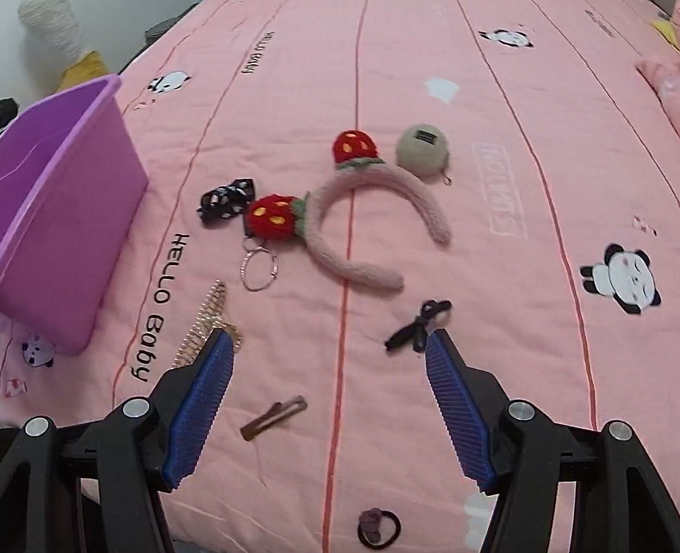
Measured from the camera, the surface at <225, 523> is 26.6 centimetres away.
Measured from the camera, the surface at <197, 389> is 8.6 centimetres away.
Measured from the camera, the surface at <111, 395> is 33.0 centimetres away.
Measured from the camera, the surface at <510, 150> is 44.0 centimetres away.
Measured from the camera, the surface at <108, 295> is 40.3 centimetres away.
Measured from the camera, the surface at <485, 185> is 41.3 centimetres away.
